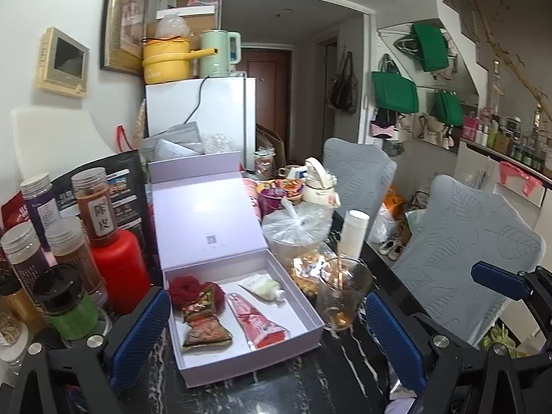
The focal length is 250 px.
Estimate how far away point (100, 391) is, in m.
0.042
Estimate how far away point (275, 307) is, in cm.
43.9
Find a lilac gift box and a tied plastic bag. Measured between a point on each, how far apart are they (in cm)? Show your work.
Lilac gift box: pixel (210, 238), depth ≈ 49.6 cm
Tied plastic bag: pixel (296, 230), depth ≈ 50.4 cm
Gap in the image plane ≈ 17.9 cm
Depth gap = 50.4 - 49.6 = 0.8 cm
Total distance = √(gap in the image plane² + depth gap²) = √(17.9² + 0.8²) = 17.9 cm
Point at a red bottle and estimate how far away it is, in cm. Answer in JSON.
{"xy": [119, 261], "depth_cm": 33.4}
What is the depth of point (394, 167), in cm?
69.2
